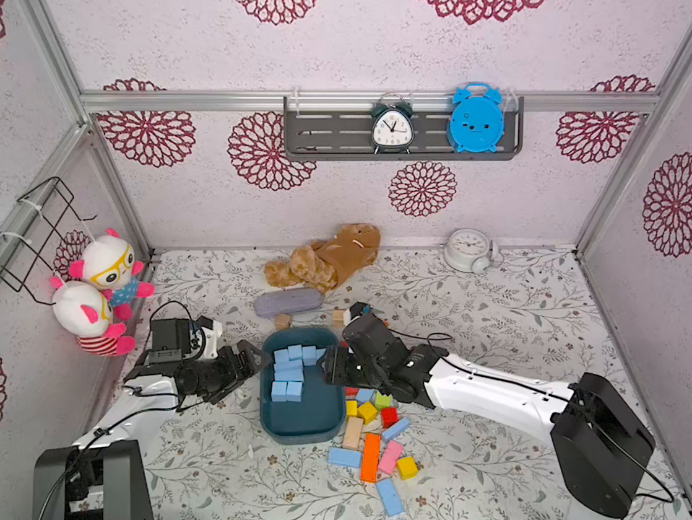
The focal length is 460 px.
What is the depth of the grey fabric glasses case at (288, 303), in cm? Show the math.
Physical span ≈ 16.2 cm
Endpoints: (254, 303), (321, 303)
Apparent span = 321 - 254 = 67 px
Distance from the camera = focal length · physical span / apparent span = 460 · 16.2 / 67 = 111.2 cm
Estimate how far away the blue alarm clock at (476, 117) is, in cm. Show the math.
Physical span ≈ 10.9 cm
Endpoints: (448, 117), (504, 117)
Apparent span = 504 - 448 = 56 px
Distance from the camera = focal length · physical span / apparent span = 460 · 10.9 / 56 = 89.5 cm
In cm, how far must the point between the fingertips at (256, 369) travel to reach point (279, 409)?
10.6
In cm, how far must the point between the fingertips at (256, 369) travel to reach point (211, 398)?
10.8
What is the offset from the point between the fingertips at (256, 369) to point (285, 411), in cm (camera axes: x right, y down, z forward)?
5.0, 9.3, 4.2
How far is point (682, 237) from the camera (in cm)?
93.0
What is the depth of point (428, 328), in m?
1.08
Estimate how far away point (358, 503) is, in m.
0.83
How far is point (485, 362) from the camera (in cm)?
102.3
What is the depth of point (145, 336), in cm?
106.8
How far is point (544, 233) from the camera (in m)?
1.25
